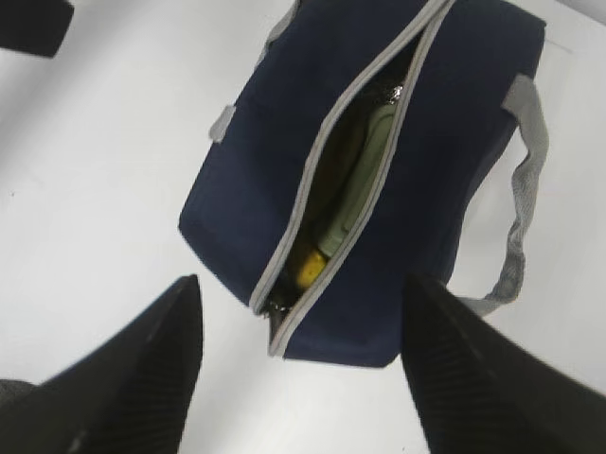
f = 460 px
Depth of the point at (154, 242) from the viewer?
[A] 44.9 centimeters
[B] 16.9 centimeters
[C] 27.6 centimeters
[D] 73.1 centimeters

[A] 44.9 centimeters

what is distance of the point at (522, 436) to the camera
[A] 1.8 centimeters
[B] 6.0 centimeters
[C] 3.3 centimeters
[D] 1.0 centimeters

[B] 6.0 centimeters

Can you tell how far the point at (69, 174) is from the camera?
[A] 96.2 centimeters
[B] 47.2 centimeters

[B] 47.2 centimeters

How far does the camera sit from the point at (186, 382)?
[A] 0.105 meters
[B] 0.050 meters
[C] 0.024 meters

[A] 0.105 meters

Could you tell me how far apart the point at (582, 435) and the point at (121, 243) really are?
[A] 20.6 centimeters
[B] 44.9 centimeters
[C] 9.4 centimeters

[B] 44.9 centimeters

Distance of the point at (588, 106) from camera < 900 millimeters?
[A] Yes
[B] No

[A] Yes

